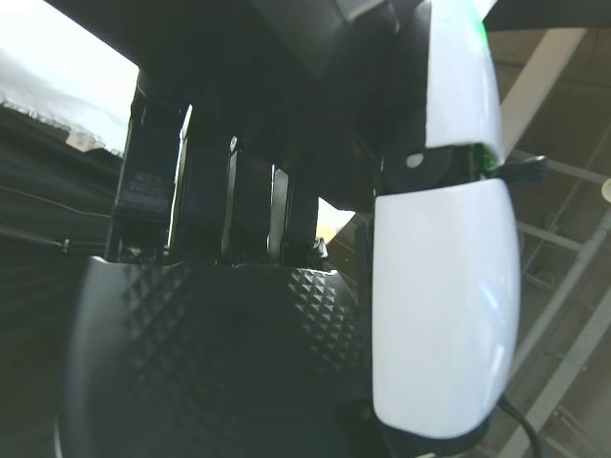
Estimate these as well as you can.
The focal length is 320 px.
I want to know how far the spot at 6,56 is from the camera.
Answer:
0.321 m
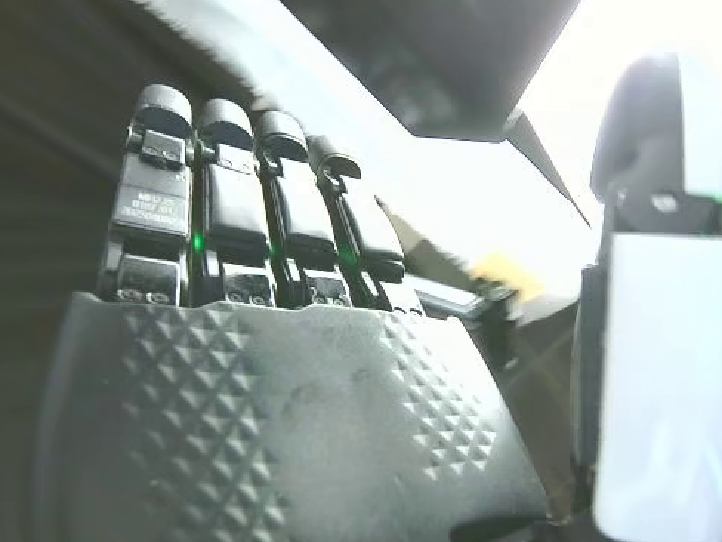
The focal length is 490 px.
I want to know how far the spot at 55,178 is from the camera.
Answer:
0.599 m
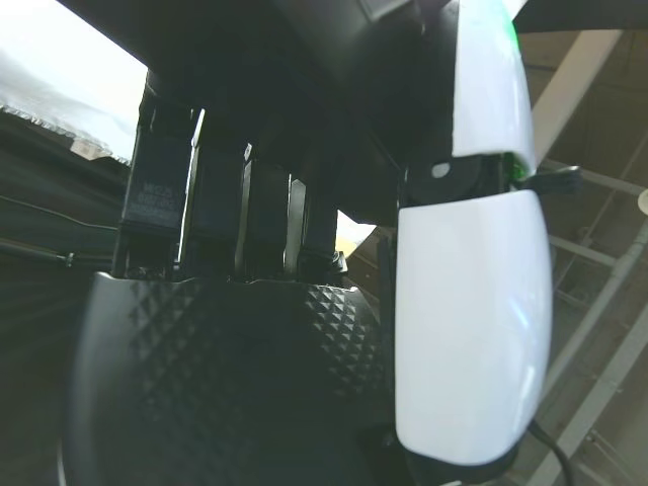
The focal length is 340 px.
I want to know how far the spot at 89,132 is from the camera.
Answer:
0.397 m
